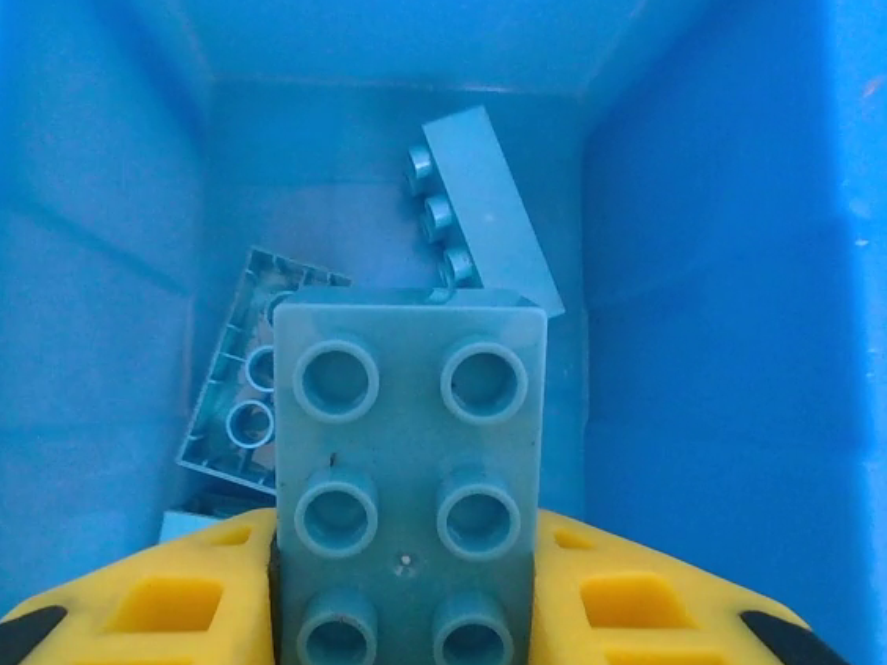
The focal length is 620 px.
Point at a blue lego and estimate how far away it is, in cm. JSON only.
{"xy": [228, 444], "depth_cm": 17.1}
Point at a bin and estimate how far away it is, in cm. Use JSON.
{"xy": [140, 109], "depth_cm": 14.9}
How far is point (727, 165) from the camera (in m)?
0.124
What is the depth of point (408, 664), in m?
0.075
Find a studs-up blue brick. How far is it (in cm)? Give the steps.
Location: (409, 392)
Endpoints: (277, 490), (537, 490)
Apparent span = 537 − 277 = 260 px
Actual span ≈ 3.1 cm
Distance = focal length × actual span / apparent span = 620 × 3.1 / 260 = 7.4 cm
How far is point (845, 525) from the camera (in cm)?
9.0
